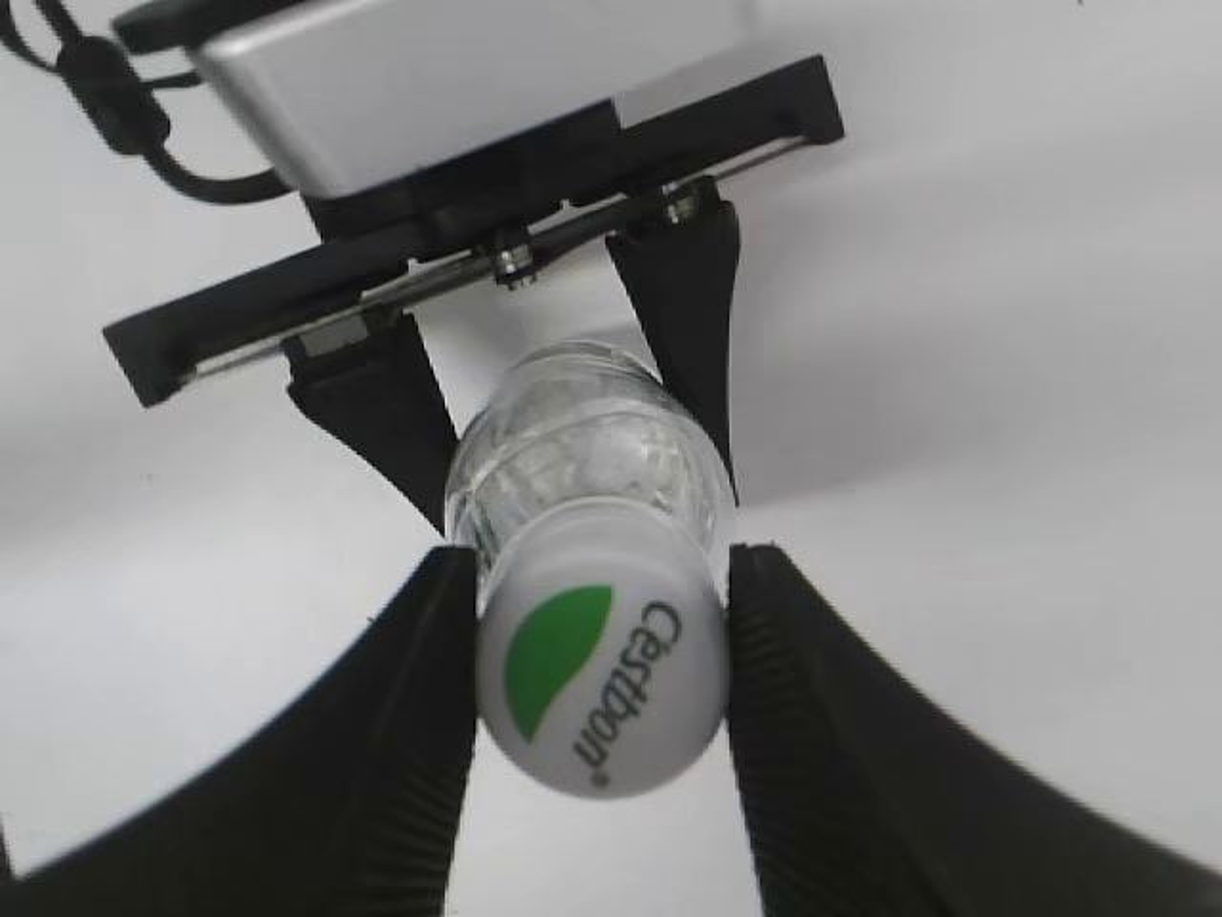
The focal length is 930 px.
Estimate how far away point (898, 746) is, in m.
0.075
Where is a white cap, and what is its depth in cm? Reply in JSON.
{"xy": [604, 658], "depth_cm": 10.6}
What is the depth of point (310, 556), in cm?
29.0
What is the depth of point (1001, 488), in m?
0.291
